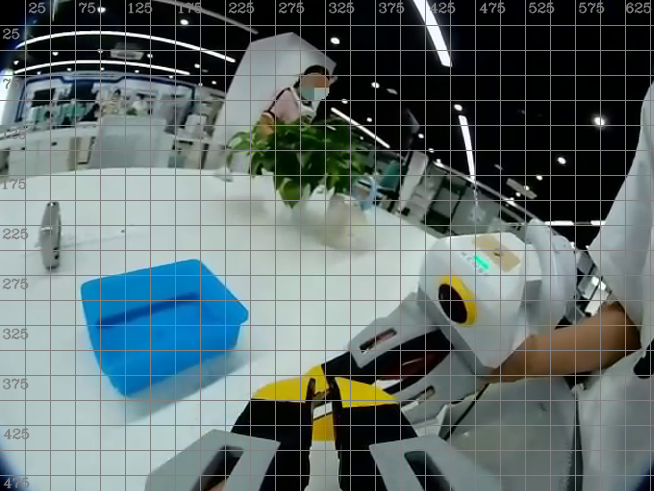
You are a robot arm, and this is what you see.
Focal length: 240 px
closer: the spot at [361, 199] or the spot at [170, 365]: The spot at [170, 365]
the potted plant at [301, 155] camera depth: 55.2 centimeters
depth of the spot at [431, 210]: 483.4 centimeters
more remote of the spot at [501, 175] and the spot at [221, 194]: The spot at [501, 175]
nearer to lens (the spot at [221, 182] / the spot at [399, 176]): The spot at [221, 182]
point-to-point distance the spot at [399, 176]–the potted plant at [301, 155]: 151.0 centimeters
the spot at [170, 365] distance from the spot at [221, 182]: 83.9 centimeters
